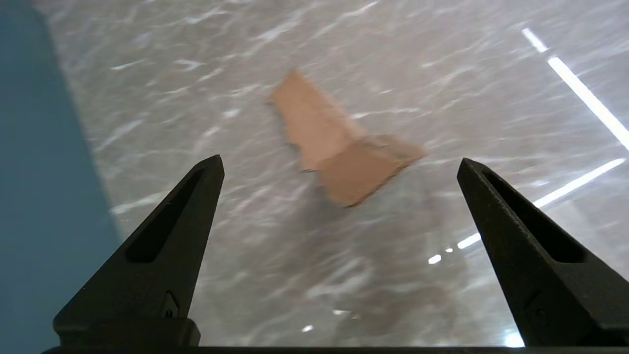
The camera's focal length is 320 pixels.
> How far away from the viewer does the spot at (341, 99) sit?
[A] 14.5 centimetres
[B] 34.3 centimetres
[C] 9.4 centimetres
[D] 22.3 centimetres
[D] 22.3 centimetres
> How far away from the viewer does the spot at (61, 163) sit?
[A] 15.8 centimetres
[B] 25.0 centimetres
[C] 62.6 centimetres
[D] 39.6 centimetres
[B] 25.0 centimetres
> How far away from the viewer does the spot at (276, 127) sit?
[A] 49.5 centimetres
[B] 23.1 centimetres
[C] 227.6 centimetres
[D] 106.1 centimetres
[B] 23.1 centimetres
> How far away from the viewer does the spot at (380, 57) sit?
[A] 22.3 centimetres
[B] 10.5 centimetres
[A] 22.3 centimetres
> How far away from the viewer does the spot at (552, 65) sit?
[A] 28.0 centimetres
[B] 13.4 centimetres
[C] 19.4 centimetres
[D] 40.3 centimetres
[C] 19.4 centimetres
